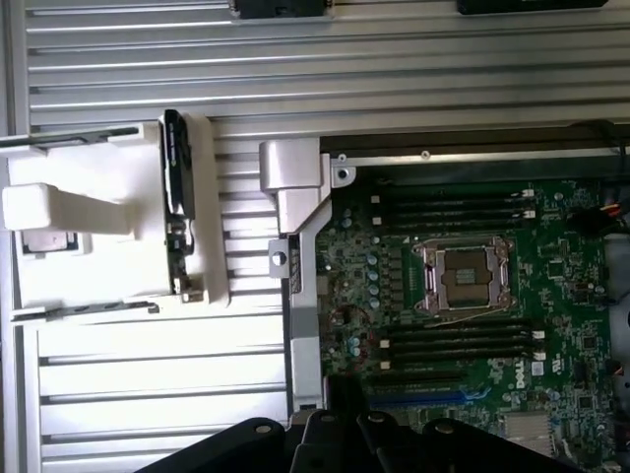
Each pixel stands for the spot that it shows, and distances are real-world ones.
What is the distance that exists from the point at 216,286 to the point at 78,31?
1.007ft

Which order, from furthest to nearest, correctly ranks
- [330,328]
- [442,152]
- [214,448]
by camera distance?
[330,328] > [442,152] > [214,448]

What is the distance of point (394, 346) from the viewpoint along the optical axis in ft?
1.231

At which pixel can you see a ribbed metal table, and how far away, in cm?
[296,80], 40.4 cm

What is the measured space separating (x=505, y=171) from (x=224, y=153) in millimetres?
271

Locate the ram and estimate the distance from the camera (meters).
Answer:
(175, 197), 0.320 meters

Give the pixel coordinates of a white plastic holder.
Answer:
(99, 237)

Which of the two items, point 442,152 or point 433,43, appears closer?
point 442,152

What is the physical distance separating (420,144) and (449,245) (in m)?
0.176

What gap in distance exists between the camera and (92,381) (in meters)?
0.395

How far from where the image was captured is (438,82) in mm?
407

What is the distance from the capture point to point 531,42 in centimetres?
41.1

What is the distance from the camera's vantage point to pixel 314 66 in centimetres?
40.5

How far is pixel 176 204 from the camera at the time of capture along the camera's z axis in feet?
1.051

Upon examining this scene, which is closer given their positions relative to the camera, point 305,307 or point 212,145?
point 305,307

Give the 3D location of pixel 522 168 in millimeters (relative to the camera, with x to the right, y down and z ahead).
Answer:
(176, -61, 325)

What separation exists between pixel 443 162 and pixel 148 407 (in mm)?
367

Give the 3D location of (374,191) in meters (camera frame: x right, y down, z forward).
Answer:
(0.058, -0.048, 0.375)

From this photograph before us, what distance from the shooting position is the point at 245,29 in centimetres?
40.4

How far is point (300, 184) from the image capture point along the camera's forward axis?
0.755 feet
